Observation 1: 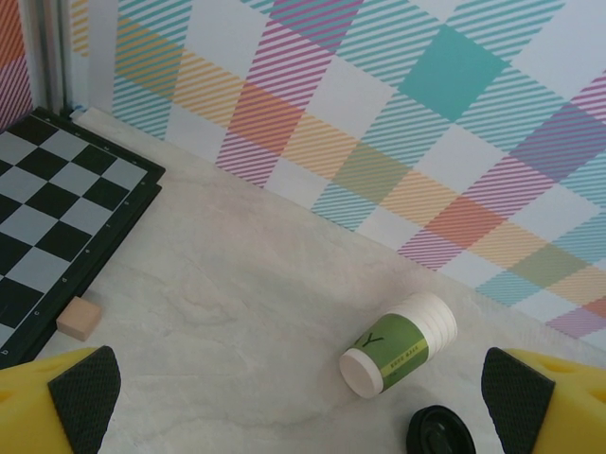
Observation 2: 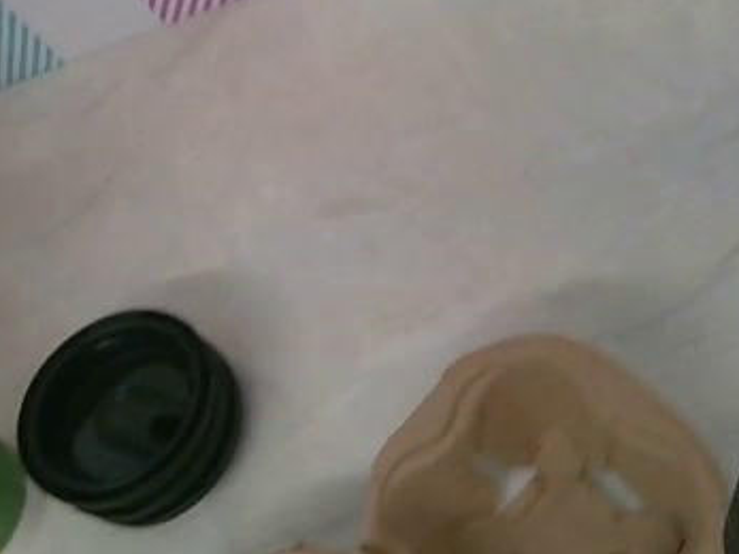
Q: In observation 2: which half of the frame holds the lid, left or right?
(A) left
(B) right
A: A
